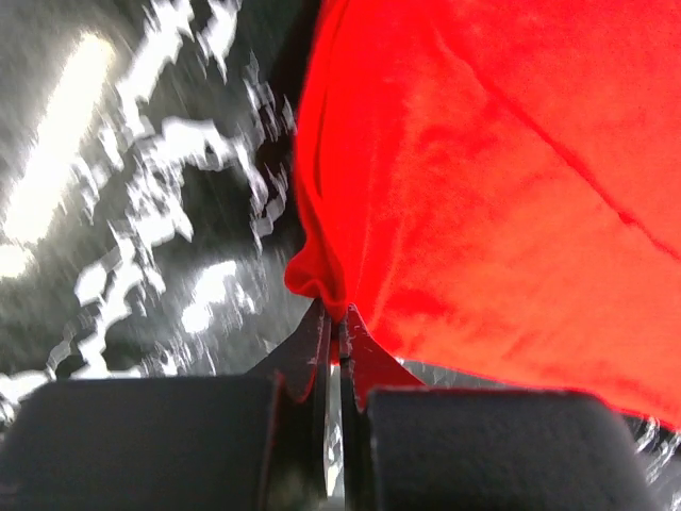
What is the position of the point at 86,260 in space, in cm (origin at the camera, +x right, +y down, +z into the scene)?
(-9.7, 0.0, 15.6)

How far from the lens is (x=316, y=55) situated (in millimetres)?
151

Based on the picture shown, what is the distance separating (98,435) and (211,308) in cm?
15.4

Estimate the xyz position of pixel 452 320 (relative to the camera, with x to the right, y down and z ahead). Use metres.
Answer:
(0.057, 0.032, 0.213)

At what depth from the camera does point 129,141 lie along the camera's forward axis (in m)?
0.146

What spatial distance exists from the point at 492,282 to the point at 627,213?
8.5 cm

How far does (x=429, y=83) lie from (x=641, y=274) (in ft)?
0.567

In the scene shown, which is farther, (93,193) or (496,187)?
(496,187)

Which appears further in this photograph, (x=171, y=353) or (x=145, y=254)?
(x=171, y=353)

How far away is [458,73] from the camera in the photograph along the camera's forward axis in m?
0.173

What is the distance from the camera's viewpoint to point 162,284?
0.555 feet

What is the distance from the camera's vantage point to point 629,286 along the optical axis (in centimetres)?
23.9

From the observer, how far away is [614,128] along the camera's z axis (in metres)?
0.200

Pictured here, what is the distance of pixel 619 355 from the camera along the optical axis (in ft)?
0.830

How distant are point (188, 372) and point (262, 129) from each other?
4.44 inches

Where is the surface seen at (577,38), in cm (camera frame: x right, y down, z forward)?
(10.3, -9.7, 18.0)

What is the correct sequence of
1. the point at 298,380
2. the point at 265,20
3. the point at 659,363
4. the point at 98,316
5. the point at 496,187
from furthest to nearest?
the point at 659,363 → the point at 496,187 → the point at 98,316 → the point at 265,20 → the point at 298,380

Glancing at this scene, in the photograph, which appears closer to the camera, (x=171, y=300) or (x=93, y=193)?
(x=93, y=193)

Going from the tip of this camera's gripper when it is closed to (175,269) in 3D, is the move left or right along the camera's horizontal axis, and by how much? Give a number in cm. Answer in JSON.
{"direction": "left", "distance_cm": 6.6}

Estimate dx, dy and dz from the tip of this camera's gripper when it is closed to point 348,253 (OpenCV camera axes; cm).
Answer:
(0.5, -2.2, 3.9)

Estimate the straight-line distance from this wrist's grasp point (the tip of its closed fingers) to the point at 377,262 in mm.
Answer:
52

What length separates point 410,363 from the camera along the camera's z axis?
0.293 ft

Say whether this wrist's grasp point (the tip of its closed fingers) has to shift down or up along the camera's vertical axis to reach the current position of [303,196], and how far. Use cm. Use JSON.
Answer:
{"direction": "up", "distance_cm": 4.4}

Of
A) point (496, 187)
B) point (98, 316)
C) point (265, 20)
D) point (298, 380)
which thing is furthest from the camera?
point (496, 187)

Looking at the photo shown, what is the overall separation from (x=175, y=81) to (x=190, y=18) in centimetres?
2.1

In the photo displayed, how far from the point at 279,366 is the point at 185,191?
0.099 meters

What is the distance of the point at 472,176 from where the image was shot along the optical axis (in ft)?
0.626
